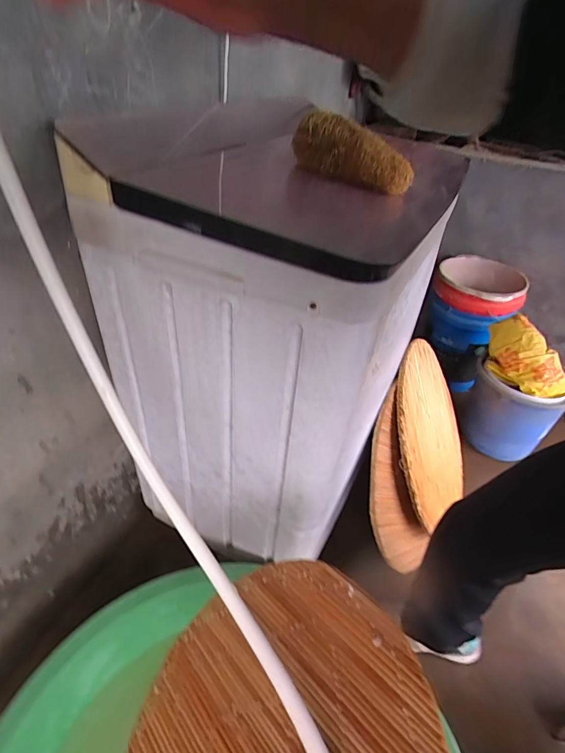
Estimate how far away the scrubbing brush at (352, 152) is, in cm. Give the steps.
Opposite edges: (294, 134), (414, 174)
Real span parallel to the image plane ≈ 20.0 cm
Span in pixels = √((414 - 294)² + (174 - 134)²) = 126 px
Focal length ≈ 410 px
Depth = focal length · real span / span in pixels = 410 · 20.0 / 126 = 65.1 cm
